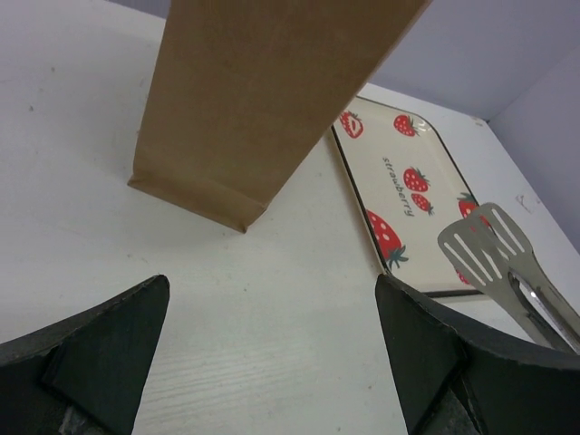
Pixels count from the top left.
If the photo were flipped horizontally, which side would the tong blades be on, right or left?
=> left
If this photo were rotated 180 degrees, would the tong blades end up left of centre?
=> yes
